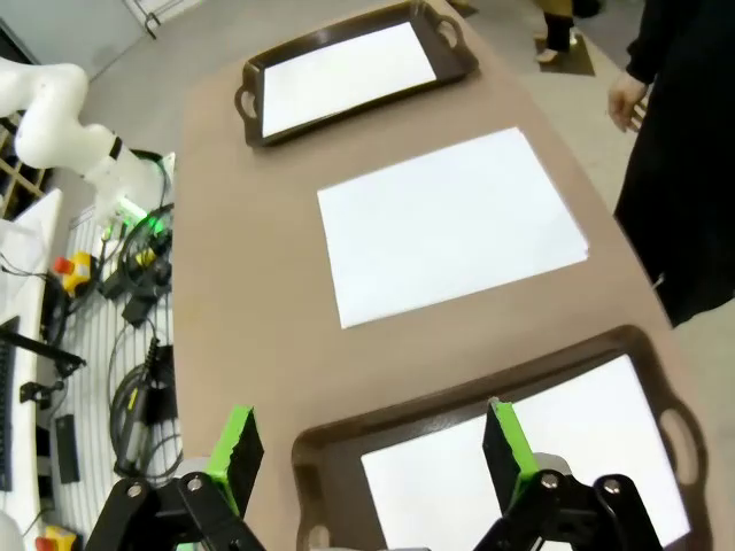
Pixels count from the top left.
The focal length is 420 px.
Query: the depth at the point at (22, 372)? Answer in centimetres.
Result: 71.2 centimetres.
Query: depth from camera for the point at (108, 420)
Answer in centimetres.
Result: 67.7 centimetres.
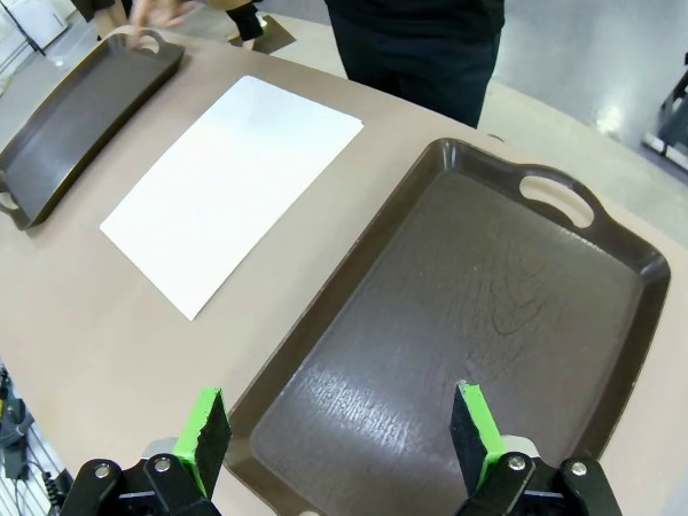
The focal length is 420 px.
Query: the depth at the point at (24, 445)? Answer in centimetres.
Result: 50.5 centimetres.
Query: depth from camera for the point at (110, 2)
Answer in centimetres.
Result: 161.1 centimetres.
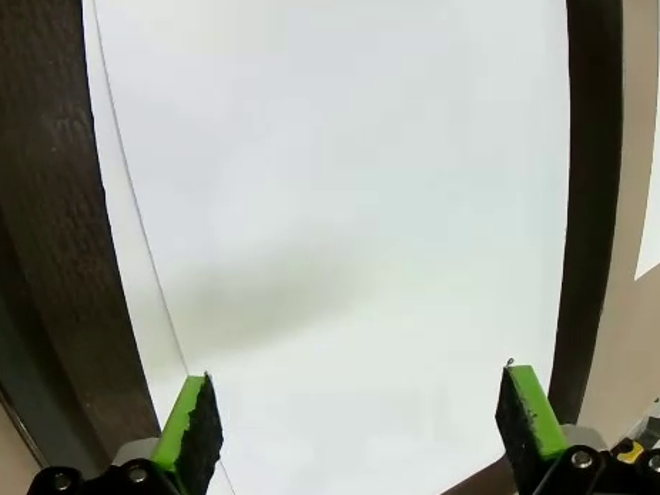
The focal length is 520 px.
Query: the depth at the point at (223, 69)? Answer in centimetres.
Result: 14.8 centimetres.
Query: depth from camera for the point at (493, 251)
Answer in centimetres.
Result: 24.5 centimetres.
